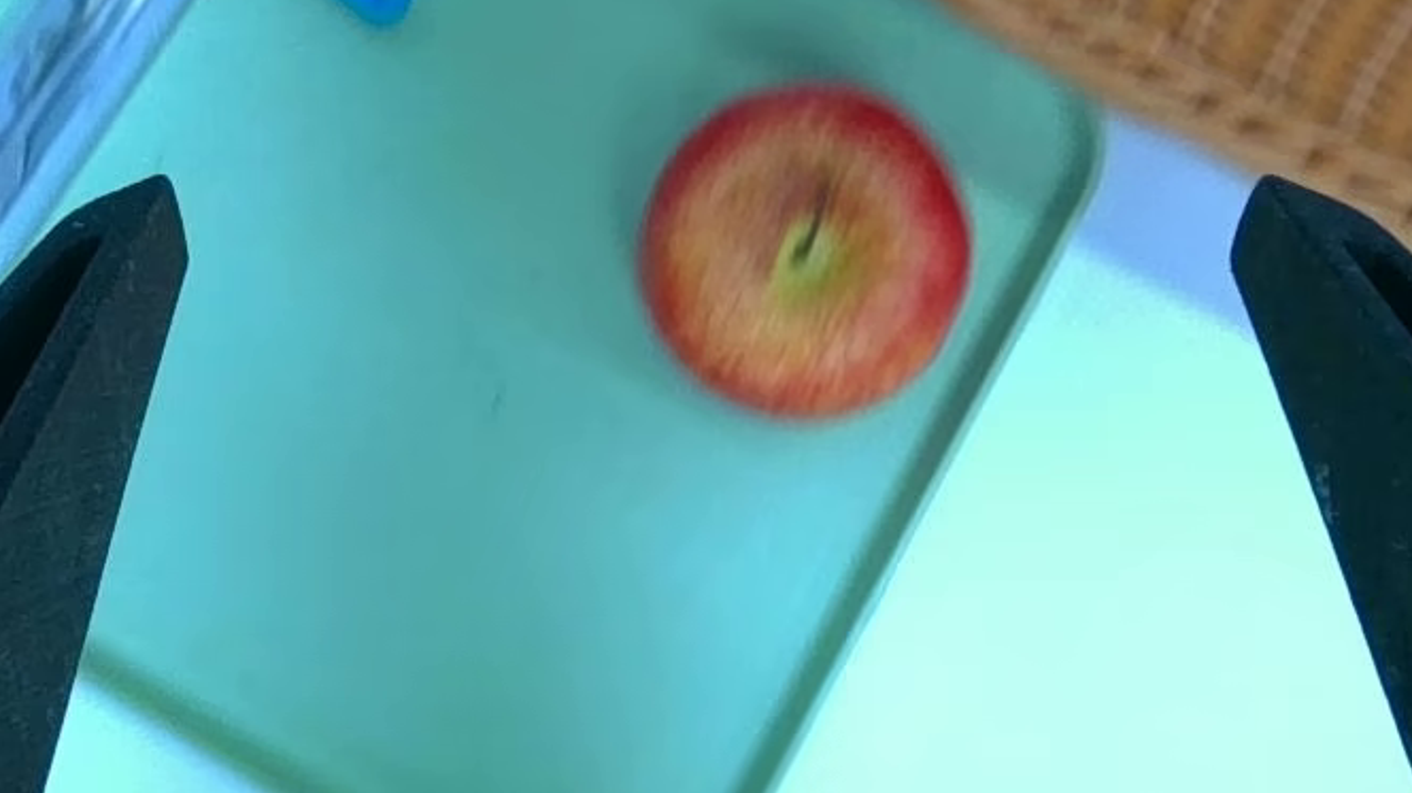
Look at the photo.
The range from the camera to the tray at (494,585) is 35.6 cm.
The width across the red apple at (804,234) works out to 7.1 cm.
